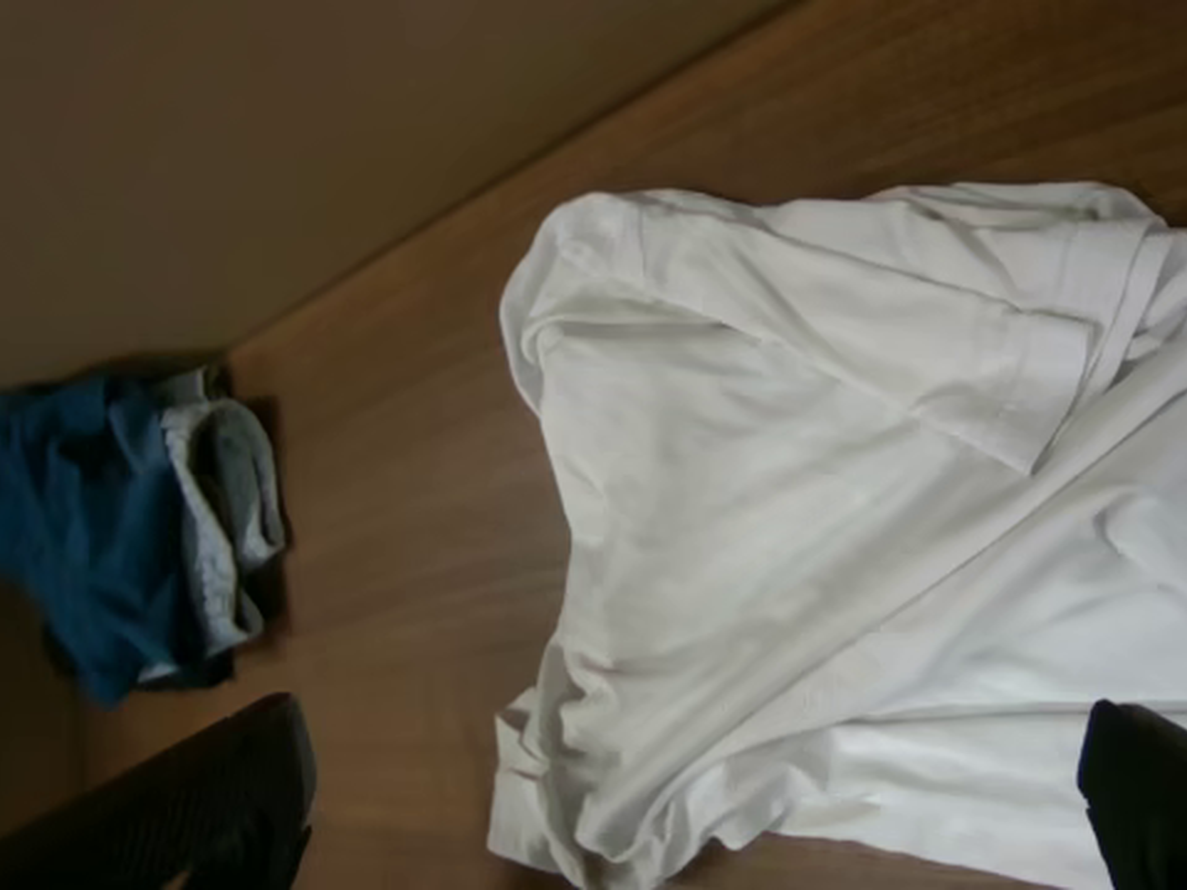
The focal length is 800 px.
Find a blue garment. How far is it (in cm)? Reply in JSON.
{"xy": [75, 503], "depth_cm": 60.9}
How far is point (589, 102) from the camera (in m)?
0.42
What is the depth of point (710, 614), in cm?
36.5
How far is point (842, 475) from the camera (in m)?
0.33
